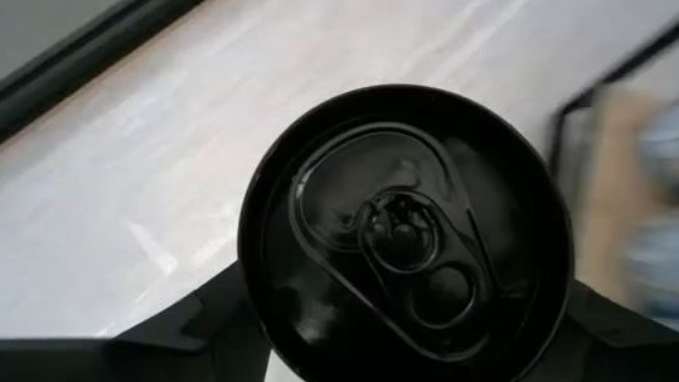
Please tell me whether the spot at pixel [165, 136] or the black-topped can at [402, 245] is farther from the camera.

The spot at pixel [165, 136].

